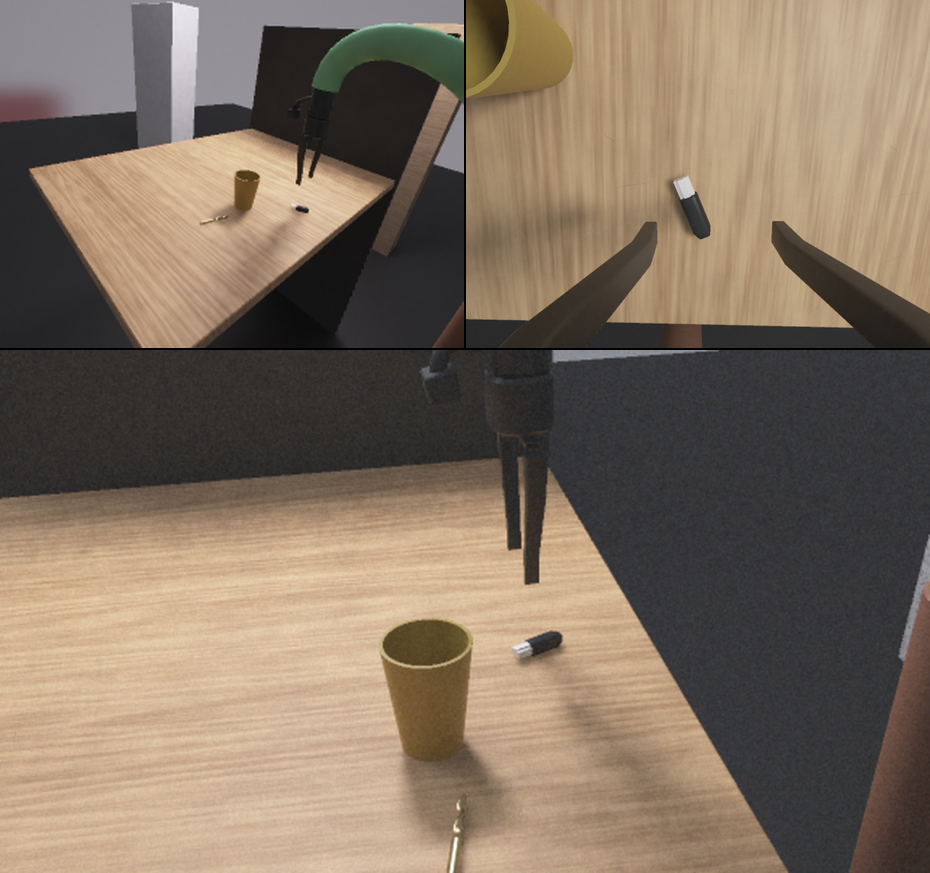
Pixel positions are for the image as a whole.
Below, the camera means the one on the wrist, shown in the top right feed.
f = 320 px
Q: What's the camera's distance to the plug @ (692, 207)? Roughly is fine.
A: approx. 24 centimetres
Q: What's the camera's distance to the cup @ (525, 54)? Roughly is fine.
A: approx. 15 centimetres
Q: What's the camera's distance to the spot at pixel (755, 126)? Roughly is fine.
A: approx. 24 centimetres
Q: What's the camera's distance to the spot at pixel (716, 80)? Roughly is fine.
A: approx. 23 centimetres
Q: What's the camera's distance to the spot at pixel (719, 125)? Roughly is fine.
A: approx. 24 centimetres
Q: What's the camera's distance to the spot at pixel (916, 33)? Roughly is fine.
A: approx. 23 centimetres
